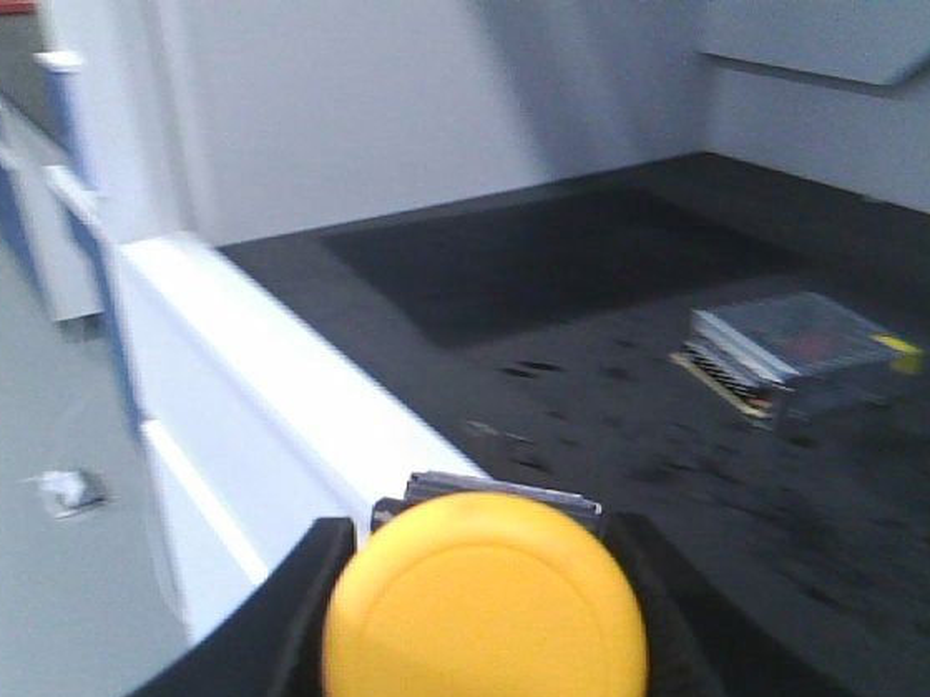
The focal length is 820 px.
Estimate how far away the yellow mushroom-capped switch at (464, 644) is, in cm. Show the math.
True size ≈ 3.7 cm
Edges: (324, 644), (645, 644)
Size in the image = 645 - 324 = 321 px
Depth = focal length × true size / size in the image = 820 × 3.7 / 321 = 9.5 cm
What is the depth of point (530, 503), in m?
0.106
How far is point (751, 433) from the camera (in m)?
0.531
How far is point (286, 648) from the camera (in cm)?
8.3
